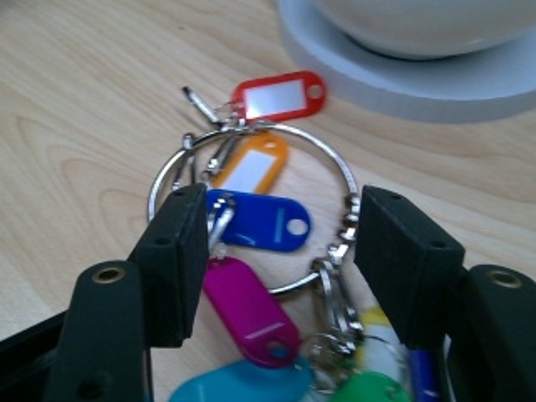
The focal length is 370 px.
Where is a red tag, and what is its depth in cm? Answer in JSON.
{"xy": [280, 97], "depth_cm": 17.9}
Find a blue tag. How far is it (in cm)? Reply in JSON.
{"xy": [270, 223], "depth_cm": 14.5}
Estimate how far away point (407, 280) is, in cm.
7.8
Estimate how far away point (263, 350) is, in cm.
11.7
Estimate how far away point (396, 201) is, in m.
0.092
